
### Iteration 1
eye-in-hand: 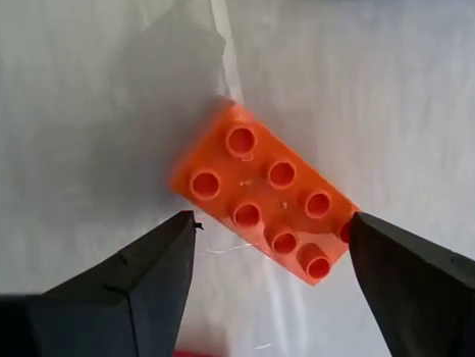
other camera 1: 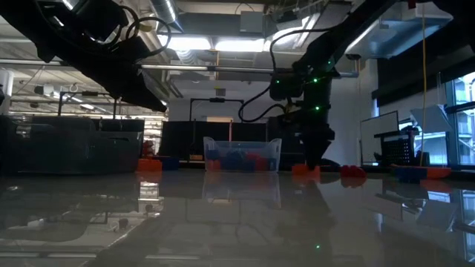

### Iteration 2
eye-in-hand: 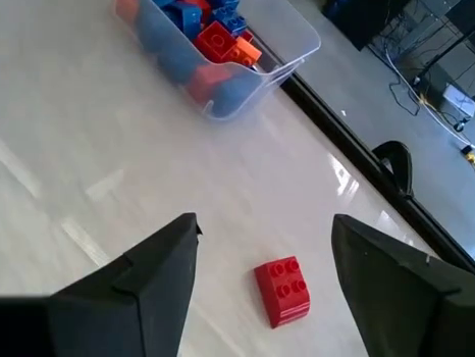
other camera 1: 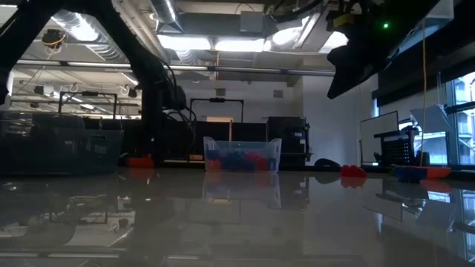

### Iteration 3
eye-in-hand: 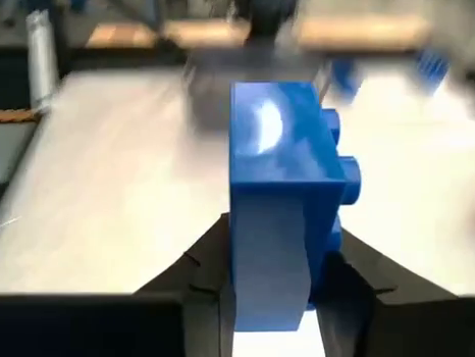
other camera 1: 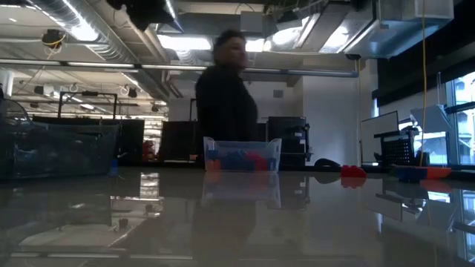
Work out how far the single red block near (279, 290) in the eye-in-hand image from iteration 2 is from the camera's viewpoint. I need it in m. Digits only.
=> 0.258
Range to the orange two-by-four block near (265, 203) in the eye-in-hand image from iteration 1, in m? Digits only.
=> 0.099
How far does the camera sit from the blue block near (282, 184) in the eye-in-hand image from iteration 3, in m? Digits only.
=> 0.063
